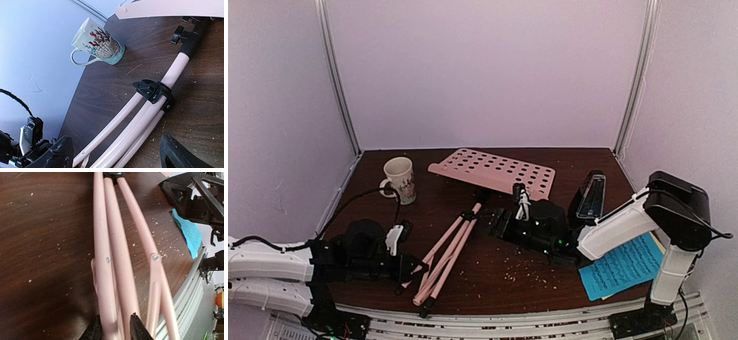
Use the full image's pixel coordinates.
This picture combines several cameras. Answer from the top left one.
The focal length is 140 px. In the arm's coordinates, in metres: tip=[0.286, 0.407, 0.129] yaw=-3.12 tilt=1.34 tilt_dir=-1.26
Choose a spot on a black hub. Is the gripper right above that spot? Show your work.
Black hub: at (156, 91)
Going straight down, the gripper lands at: (184, 150)
Offset right in the picture ≈ 0.010 m (as if seen from straight overhead; perspective puts the point's pixel left of the landing spot)
Offset up in the picture ≈ 0.069 m
Picture right, in the arm's axes = (cos(yaw), sin(yaw)) = (cos(-3.12), sin(-3.12)) = (-1.000, -0.022)
Picture up, in the arm's axes = (-sin(yaw), cos(yaw)) = (0.022, -1.000)
Move = offset right × picture right + offset up × picture up = 0.010 × (-1.000, -0.022) + 0.069 × (0.022, -1.000) = (-0.008, -0.069) m
Goal = tip + move = (0.286, 0.407) + (-0.008, -0.069) = (0.278, 0.338) m
Distance to move = √((-0.008)² + (-0.069)²) = 0.069 m
Lined up (within 0.02 m)? 0.069 ≥ 0.02, so no
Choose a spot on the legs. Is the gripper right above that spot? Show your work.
Legs: at (144, 123)
Going straight down, the gripper lands at: (184, 150)
Offset right in the picture ≈ -0.018 m
Offset up in the picture ≈ 0.038 m
Picture right, in the arm's axes = (cos(yaw), sin(yaw)) = (cos(-3.12), sin(-3.12)) = (-1.000, -0.022)
Picture up, in the arm's axes = (-sin(yaw), cos(yaw)) = (0.022, -1.000)
Move = offset right × picture right + offset up × picture up = -0.018 × (-1.000, -0.022) + 0.038 × (0.022, -1.000) = (0.019, -0.038) m
Goal = tip + move = (0.286, 0.407) + (0.019, -0.038) = (0.305, 0.369) m
Distance to move = √(0.019² + (-0.038)²) = 0.042 m
Lined up (within 0.02 m)? 0.042 ≥ 0.02, so no
